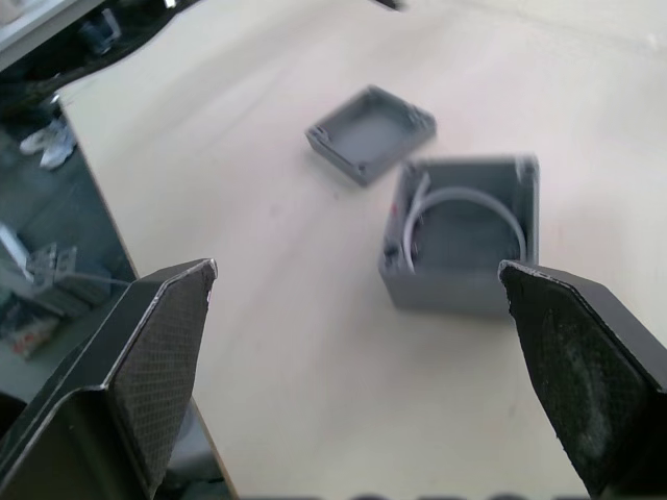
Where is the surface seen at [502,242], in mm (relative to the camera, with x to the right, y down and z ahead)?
(92, -3, 218)

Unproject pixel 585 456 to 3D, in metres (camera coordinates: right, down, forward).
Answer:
(0.044, 0.037, 0.070)

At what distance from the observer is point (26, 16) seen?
36.59 inches

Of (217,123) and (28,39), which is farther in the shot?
(28,39)

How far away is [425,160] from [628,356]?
6.67 inches

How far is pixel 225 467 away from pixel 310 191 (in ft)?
0.623

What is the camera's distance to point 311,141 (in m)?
0.322

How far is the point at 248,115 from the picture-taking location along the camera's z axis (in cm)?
39.6

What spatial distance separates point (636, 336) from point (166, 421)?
0.263 feet

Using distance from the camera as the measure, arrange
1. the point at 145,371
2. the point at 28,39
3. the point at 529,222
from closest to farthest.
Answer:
1. the point at 145,371
2. the point at 529,222
3. the point at 28,39

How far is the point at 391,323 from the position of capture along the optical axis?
22.6 cm

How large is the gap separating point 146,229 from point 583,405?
34.0cm

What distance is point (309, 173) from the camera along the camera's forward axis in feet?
1.052

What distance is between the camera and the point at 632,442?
0.060 meters

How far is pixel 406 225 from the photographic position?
0.677 ft

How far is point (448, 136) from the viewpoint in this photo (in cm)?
29.9

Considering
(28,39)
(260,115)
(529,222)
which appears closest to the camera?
(529,222)

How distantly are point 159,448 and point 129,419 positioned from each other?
1.3 cm

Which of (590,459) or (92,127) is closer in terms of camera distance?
(590,459)

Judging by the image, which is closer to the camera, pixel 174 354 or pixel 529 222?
pixel 174 354

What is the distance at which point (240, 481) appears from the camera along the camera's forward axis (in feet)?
0.678

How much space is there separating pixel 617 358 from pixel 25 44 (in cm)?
126.1

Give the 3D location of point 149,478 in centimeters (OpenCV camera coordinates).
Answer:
(-3.0, 3.8, 6.6)
